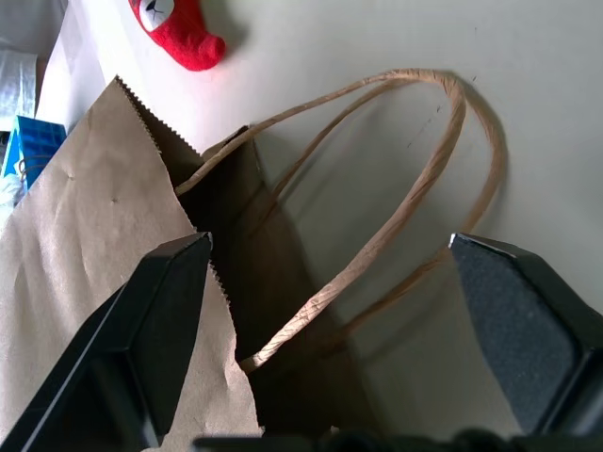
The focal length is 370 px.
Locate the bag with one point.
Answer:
[273, 312]

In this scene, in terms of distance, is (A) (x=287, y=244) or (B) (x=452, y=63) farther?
(A) (x=287, y=244)

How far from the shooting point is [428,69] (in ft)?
0.433

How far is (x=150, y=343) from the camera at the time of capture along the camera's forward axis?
66 mm

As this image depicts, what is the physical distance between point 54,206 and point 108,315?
0.431 feet

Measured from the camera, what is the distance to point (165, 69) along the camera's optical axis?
0.277 metres

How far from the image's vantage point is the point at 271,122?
0.188 metres

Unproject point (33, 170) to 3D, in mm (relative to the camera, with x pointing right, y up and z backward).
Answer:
(-284, 59, -392)

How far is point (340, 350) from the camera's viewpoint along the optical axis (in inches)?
5.85

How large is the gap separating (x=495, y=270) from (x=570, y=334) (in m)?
0.022

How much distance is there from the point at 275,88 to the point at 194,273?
12.8 cm

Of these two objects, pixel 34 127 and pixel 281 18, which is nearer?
pixel 281 18

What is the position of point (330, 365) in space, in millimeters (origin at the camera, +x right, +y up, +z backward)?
(12, -57, -151)

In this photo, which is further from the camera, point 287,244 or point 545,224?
point 287,244

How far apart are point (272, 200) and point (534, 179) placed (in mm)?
113

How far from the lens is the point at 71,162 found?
165 mm

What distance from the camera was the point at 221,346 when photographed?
115mm

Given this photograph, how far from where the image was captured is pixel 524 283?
7.2 centimetres
